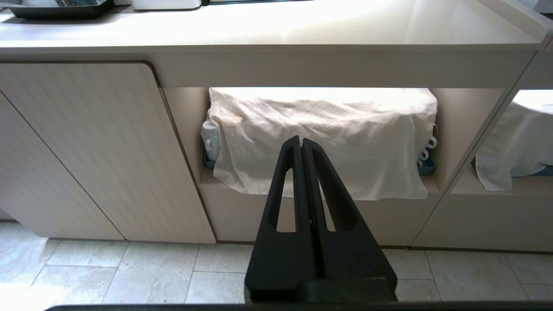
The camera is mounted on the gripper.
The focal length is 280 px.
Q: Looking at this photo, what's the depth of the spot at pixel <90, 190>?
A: ~0.982 meters
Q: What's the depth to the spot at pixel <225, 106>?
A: ~0.952 meters
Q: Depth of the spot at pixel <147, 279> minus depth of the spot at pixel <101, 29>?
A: ~0.477 meters
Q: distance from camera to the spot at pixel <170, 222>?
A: ~1.104 meters
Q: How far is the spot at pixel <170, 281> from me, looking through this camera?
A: ~1.143 meters
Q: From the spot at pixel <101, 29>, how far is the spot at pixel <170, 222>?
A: ~0.708 meters
